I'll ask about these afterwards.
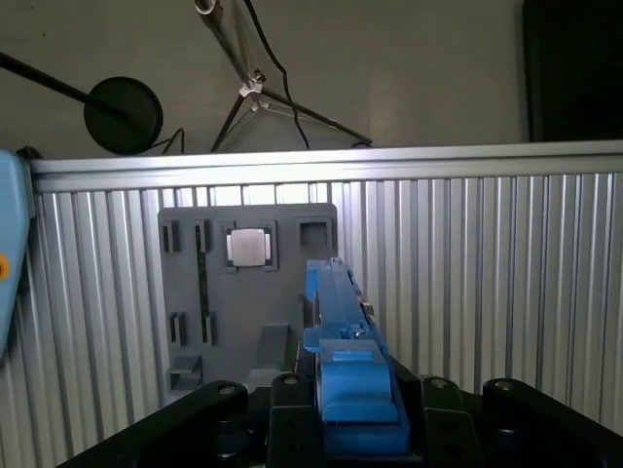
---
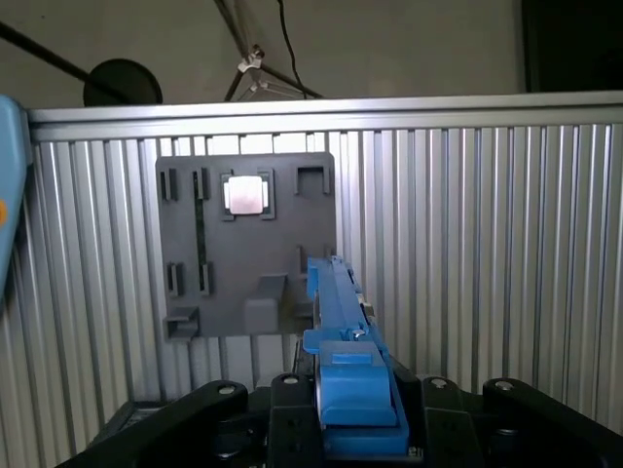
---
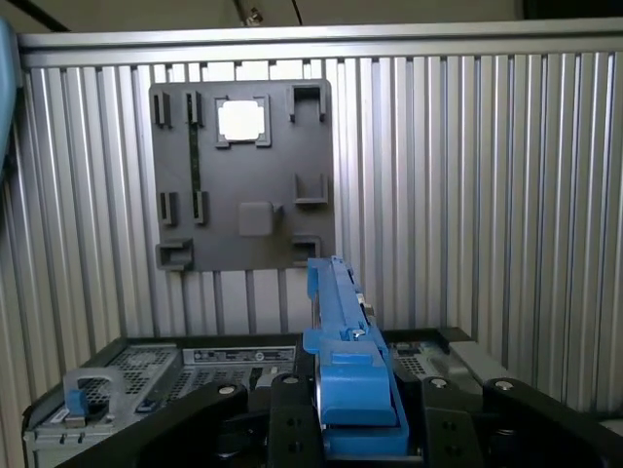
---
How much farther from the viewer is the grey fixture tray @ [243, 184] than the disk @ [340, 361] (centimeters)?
Roughly 32.9 cm farther from the camera.
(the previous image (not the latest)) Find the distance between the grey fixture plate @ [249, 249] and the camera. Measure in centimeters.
45.6 cm or so.
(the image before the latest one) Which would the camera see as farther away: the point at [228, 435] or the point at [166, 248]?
I think the point at [166, 248].
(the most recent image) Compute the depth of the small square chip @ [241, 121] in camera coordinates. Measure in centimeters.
Somewhere near 43.0 cm.
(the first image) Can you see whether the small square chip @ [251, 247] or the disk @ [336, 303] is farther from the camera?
That would be the small square chip.
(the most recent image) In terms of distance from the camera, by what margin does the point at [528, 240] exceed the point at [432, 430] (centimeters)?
I'd say 38.1 cm.
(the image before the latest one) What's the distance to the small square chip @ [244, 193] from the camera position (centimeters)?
That's 43.8 cm.
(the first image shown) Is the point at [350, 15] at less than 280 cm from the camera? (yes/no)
Yes
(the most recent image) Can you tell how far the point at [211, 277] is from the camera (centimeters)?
46.3 cm, roughly.
